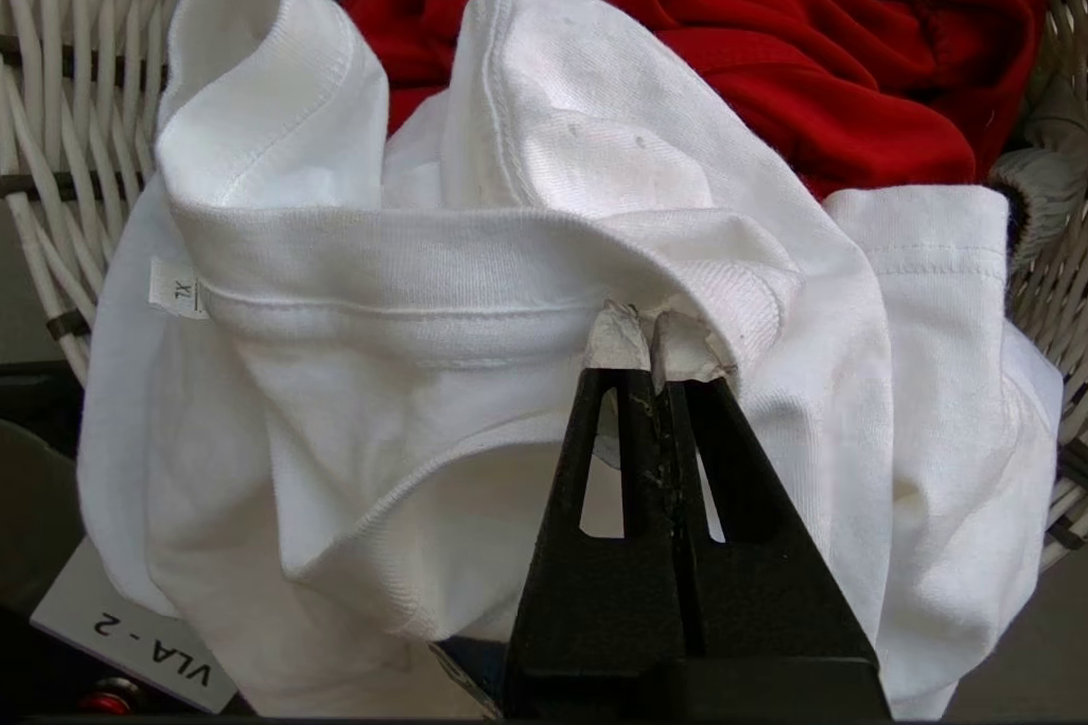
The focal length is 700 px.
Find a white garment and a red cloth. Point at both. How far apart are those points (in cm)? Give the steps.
White garment: at (347, 418), depth ≈ 13.2 cm
Red cloth: at (865, 63), depth ≈ 20.8 cm
Gap in the image plane ≈ 16.3 cm
Depth gap = 20.8 - 13.2 = 7.6 cm
Straight-line distance = sqrt(gap in the image plane^2 + depth gap^2) = sqrt(16.3^2 + 7.6^2) = 18.0 cm
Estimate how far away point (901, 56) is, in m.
0.211
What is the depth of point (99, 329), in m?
0.200
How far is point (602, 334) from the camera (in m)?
0.117
